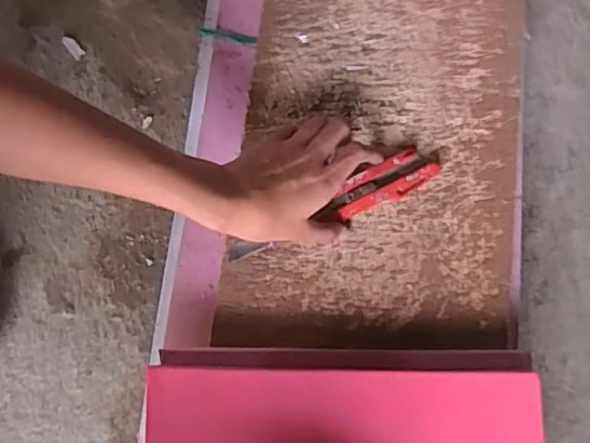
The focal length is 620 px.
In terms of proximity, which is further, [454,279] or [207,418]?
[454,279]

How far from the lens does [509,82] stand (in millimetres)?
546

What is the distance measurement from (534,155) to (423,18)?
6.64 inches

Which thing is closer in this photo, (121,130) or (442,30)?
(121,130)

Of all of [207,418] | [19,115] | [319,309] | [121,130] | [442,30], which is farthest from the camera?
[442,30]

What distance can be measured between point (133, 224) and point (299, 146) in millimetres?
179

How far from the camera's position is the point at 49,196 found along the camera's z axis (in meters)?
0.535

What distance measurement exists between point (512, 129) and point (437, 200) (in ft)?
0.295

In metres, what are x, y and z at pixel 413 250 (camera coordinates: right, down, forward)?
(0.090, 0.021, 0.513)

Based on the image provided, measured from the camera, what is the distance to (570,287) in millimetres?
598

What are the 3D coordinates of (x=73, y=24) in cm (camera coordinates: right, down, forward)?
(-21.3, -18.9, 56.1)

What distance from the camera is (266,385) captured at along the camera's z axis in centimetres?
45.0

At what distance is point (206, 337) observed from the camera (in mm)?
480

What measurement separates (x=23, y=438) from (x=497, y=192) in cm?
43.6

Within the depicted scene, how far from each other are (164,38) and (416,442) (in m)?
0.403

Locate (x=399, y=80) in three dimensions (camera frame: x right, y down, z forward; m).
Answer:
(0.085, -0.120, 0.533)

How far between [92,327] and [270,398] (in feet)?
0.587

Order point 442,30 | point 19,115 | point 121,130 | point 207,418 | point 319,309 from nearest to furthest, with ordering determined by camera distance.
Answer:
point 19,115 < point 121,130 < point 207,418 < point 319,309 < point 442,30

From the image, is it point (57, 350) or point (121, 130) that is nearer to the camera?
point (121, 130)

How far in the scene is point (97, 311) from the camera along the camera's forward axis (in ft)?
1.746

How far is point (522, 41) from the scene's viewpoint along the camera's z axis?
0.552m

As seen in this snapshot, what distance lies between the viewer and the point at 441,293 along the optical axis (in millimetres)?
510

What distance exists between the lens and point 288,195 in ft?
1.440
